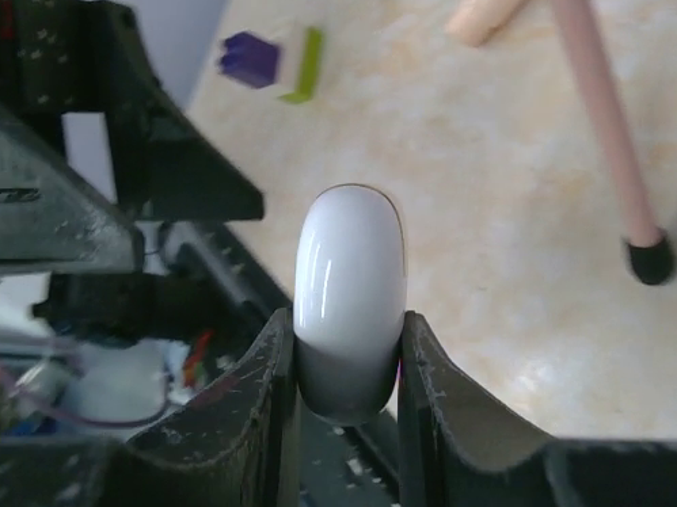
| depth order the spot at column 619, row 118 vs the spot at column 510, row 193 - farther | the spot at column 510, row 193 |
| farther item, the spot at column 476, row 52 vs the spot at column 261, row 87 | the spot at column 261, row 87 |
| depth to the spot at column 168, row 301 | 55.1 cm |
